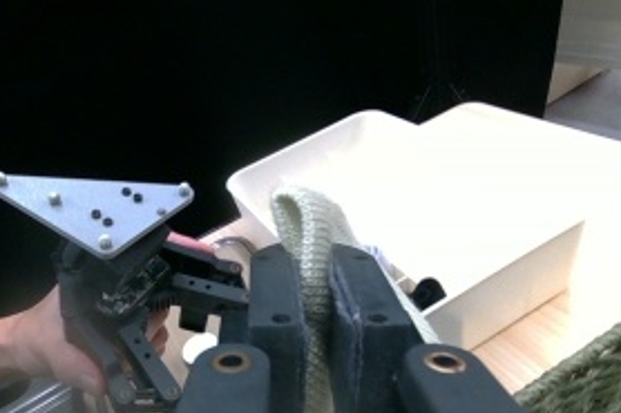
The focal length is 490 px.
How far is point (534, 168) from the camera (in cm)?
51.4
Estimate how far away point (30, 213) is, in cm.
23.3
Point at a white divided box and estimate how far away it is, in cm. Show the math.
Pixel: (461, 219)
Edge pixels: (284, 150), (560, 291)
Size in pixels = sqrt((560 - 284)^2 + (291 - 150)^2) = 310 px
Real size ≈ 30.7 cm
Distance = focal length * real size / size in pixels = 490 * 30.7 / 310 = 48.5 cm
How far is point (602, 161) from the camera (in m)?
0.491
